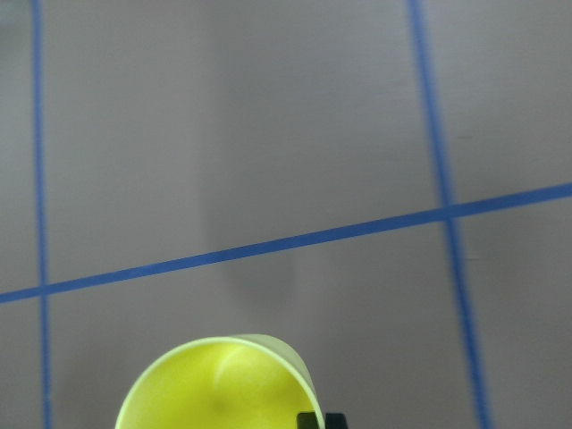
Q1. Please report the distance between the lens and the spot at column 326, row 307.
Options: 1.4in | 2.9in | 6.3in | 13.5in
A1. 13.5in

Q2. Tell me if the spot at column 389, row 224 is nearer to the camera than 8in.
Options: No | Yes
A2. No

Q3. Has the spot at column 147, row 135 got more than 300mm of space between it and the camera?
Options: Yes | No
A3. Yes

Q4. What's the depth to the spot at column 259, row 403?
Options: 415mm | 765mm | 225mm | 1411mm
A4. 225mm

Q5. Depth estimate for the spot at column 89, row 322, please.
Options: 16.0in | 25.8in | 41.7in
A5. 16.0in

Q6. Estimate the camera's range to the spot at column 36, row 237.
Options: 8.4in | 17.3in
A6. 17.3in

